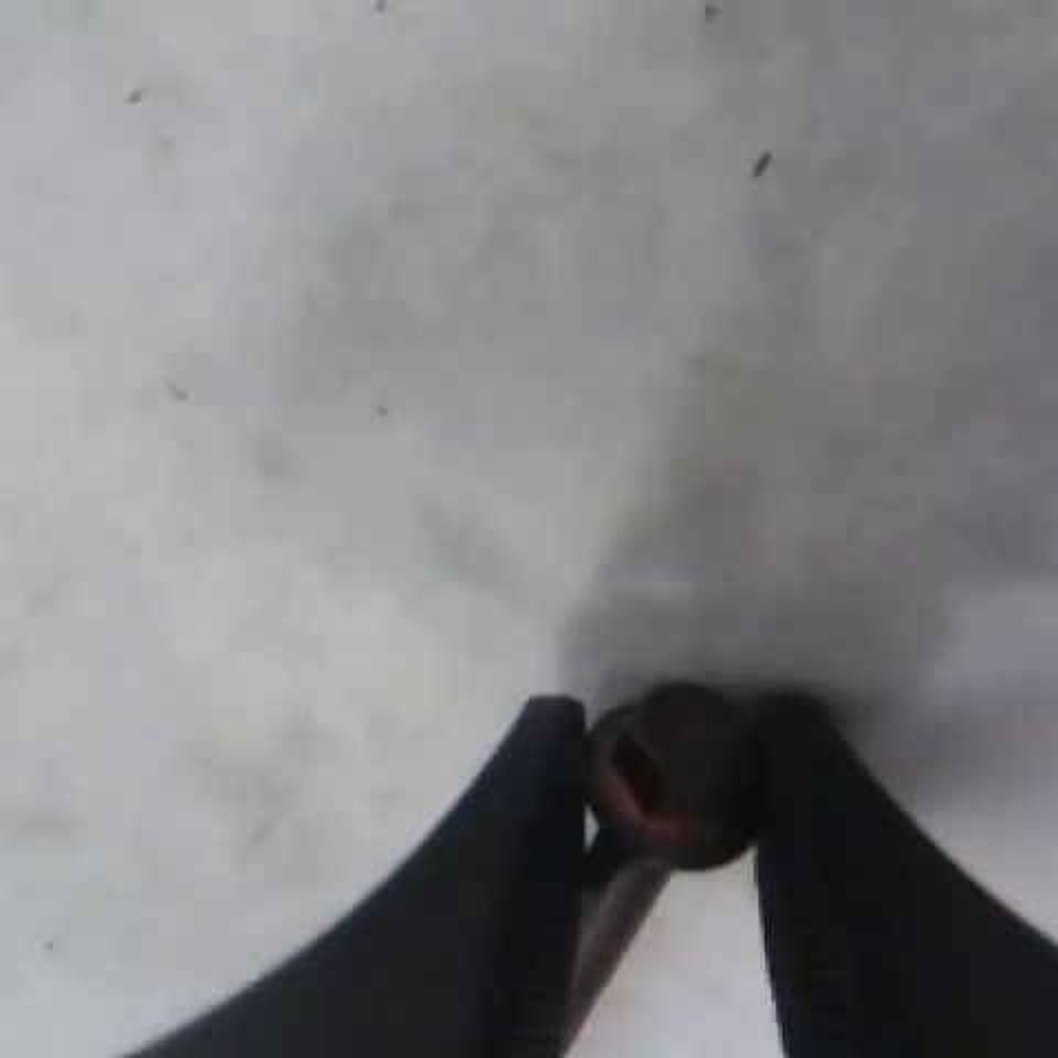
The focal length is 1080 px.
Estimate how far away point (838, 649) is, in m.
0.111
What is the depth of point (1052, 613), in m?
0.103
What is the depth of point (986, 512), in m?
0.101
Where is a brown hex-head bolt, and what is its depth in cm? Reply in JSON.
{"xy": [673, 783], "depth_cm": 10.5}
